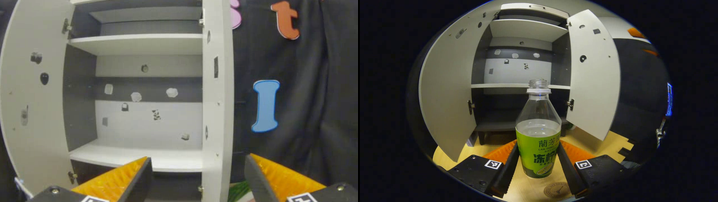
Q: Which has more distance from the camera: pixel <291, 34> or the cabinet shelves at <137, 152>?
A: pixel <291, 34>
Q: i need the depth for pixel <178, 117>
Answer in cm.
A: roughly 85.5 centimeters
Q: Tell me how far into the scene pixel <178, 66> sits, measured from the camera. Answer in cm.
A: roughly 83.3 centimeters
Q: From the camera, how far is pixel <212, 84> (cm)?
A: roughly 35.9 centimeters
